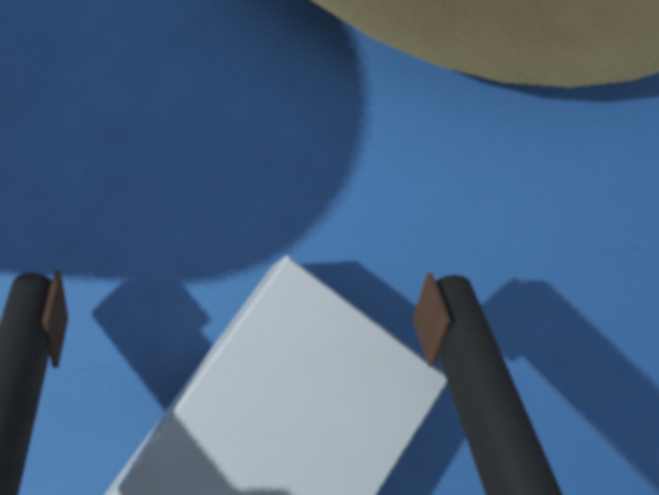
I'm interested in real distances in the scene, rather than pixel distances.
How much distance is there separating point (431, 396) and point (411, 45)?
8.7 centimetres

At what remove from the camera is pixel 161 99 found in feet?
0.576

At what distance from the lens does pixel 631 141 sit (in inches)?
8.26

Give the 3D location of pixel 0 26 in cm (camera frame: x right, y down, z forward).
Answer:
(-8.7, -5.9, 16.7)

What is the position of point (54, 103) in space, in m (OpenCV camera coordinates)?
(-0.072, -0.038, 0.168)

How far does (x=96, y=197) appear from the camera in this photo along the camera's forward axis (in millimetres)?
167

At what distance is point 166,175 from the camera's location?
173 mm

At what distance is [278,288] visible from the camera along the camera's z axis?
0.155 meters

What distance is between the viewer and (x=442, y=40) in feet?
0.594

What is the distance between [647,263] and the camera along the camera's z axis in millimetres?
205

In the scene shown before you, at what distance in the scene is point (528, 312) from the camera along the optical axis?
0.633 ft

